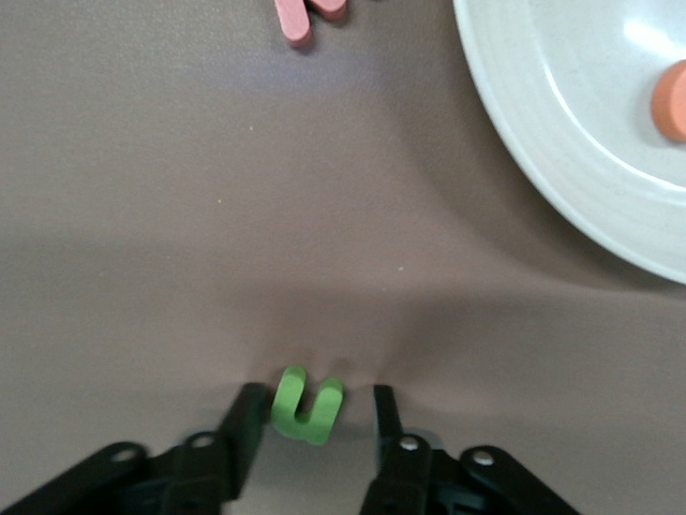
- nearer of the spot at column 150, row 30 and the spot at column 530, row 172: the spot at column 530, row 172
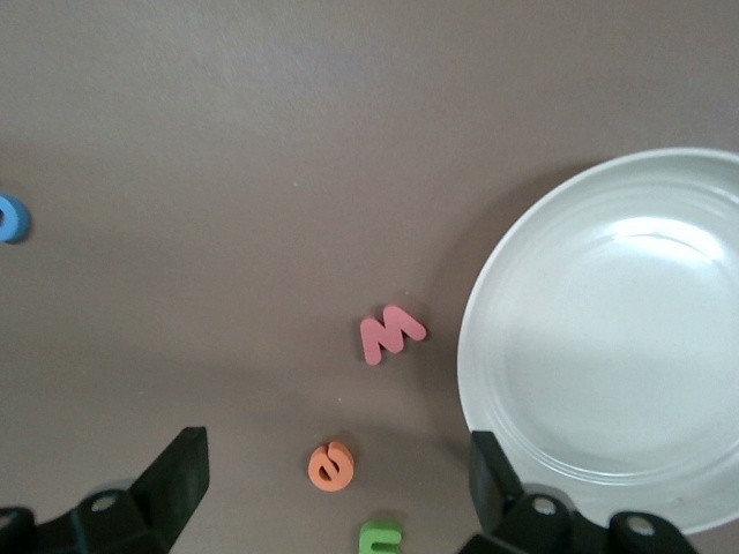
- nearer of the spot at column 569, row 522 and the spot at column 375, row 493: the spot at column 569, row 522
